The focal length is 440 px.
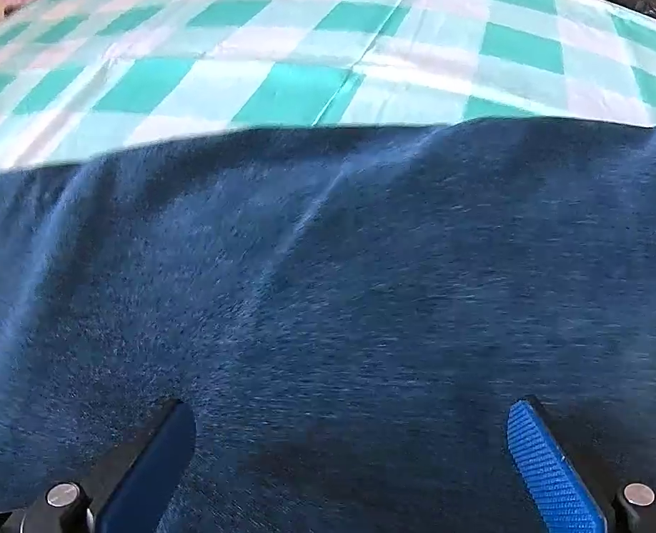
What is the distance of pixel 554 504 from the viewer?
0.075 meters

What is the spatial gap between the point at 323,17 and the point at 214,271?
8.88 inches

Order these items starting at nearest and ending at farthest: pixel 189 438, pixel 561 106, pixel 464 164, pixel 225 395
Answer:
pixel 189 438 < pixel 225 395 < pixel 464 164 < pixel 561 106

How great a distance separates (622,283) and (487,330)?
59mm

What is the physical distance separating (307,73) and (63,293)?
17.4 cm

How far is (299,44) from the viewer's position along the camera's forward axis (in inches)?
10.25

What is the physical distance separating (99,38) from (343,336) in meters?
0.361

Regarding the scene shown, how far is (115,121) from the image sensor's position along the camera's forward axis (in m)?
0.234

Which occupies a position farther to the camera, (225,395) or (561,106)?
(561,106)

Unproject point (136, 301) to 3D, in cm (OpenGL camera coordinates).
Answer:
(-7.1, -1.2, -15.3)

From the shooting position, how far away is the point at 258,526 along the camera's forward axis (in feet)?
0.361

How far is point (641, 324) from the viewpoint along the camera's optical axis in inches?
5.04

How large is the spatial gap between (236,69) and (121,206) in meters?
0.125

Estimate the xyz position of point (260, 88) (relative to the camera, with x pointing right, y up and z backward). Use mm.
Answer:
(-39, 100, -233)

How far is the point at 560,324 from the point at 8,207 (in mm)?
260

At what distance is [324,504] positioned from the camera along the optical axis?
0.110m

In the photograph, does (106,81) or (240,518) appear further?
(106,81)

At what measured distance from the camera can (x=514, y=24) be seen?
273 mm

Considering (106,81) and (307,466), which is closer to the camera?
(307,466)

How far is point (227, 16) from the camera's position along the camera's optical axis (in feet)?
0.994

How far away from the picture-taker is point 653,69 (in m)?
0.245

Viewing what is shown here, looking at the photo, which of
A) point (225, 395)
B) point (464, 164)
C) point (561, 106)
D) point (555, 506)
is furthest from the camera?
point (561, 106)

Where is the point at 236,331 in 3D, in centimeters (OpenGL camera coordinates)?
(-3.0, -2.1, -14.1)
